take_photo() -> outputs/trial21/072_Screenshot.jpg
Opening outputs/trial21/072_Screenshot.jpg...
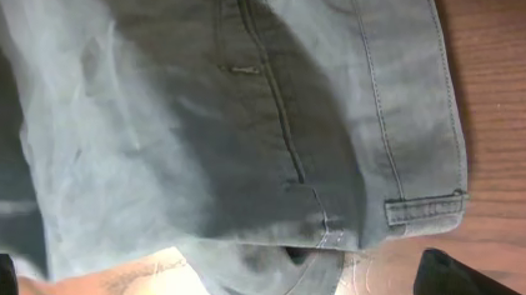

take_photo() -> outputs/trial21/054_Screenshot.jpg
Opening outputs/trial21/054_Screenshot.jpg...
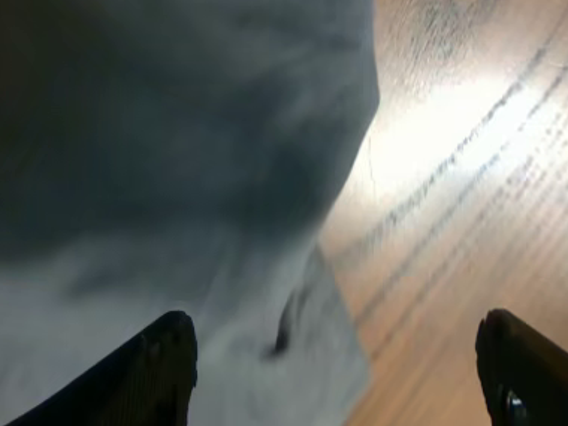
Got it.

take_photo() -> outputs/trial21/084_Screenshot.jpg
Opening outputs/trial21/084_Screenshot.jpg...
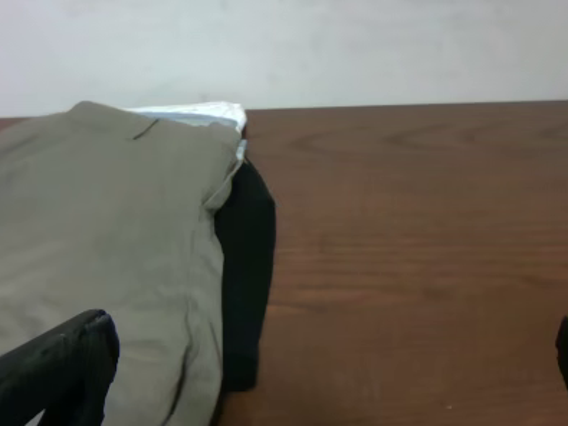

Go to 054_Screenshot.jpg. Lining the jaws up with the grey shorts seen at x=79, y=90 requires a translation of 6.9 cm left and 3.3 cm up.
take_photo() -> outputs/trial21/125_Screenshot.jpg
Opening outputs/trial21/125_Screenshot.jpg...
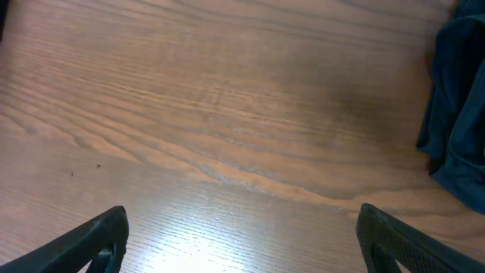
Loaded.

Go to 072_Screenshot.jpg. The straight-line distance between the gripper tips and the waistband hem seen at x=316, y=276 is 16.3 cm.
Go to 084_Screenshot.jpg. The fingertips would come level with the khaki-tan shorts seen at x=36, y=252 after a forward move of 19.7 cm.
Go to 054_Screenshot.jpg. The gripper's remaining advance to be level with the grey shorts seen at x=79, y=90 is 5.4 cm.
